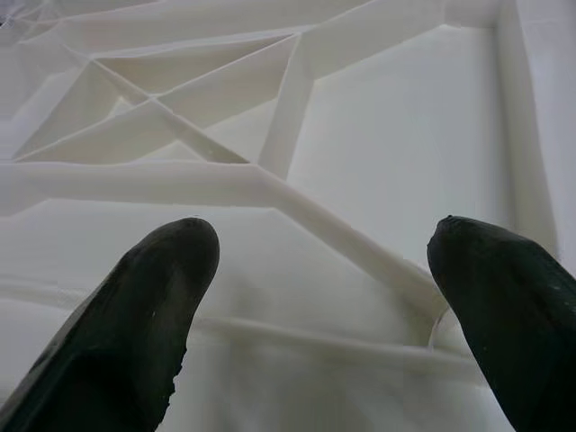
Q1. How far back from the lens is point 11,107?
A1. 264 mm

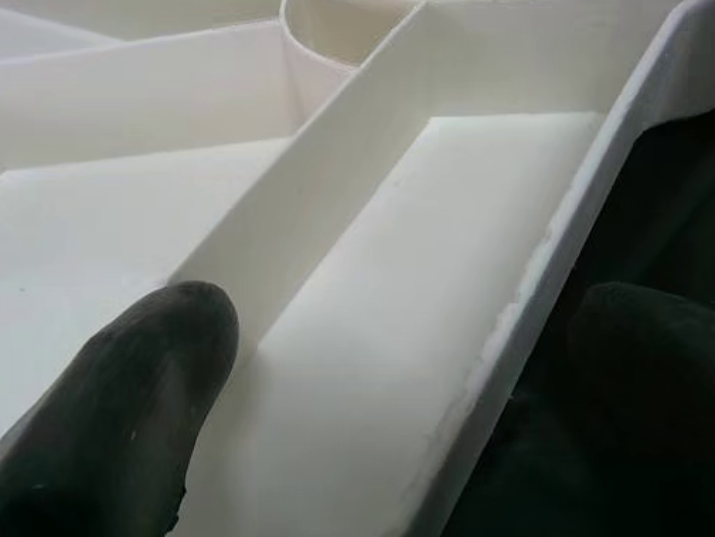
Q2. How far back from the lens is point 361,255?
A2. 145 mm

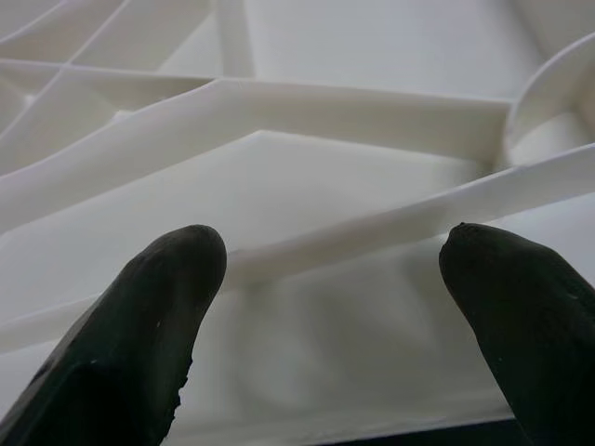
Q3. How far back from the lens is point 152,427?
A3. 62 mm

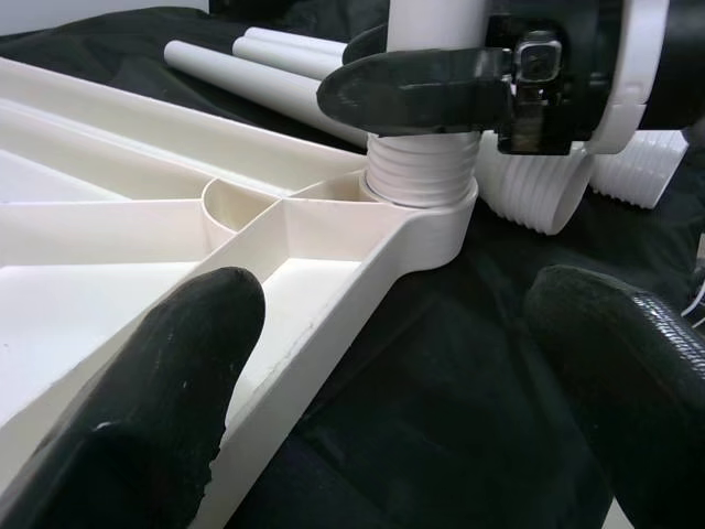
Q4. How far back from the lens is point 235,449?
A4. 101 mm

